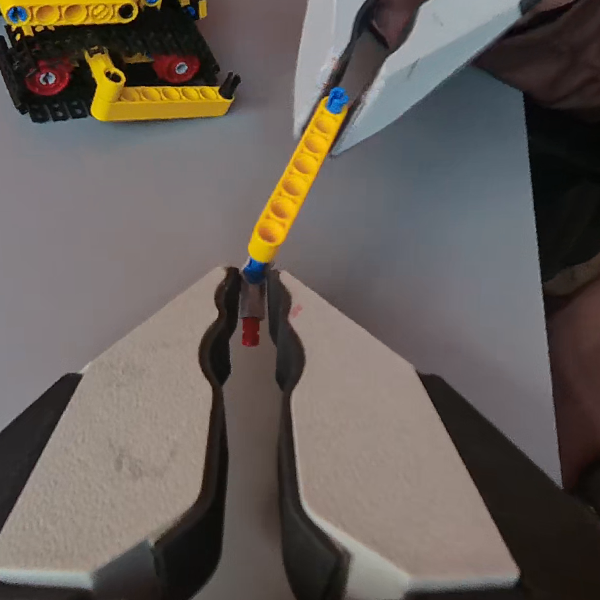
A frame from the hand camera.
Looking through the camera, the point at 596,558 is about 6.8 cm away.
Between the point at 475,1 and the point at 596,558, the distance is 14.7 cm.
As the crow flies, the point at 389,381 to the point at 598,146 is 37.8 cm.
From where the picture was taken, the point at 598,146 is about 40.0 cm away.
